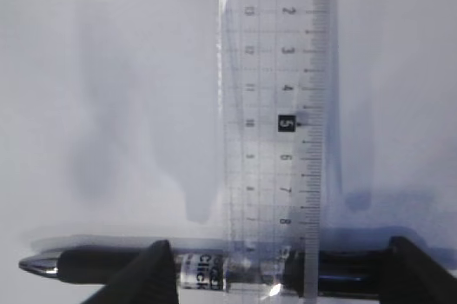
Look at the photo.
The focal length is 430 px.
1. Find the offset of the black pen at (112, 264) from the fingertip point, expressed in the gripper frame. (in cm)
left by 5.4, down by 1.7, forward by 1.8
